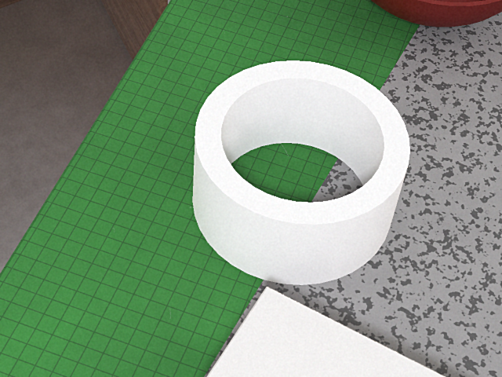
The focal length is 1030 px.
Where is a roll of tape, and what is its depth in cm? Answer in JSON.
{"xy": [310, 119], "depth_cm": 52.4}
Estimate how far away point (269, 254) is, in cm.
46.9
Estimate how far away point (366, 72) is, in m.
0.576
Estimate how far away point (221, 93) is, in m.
0.492
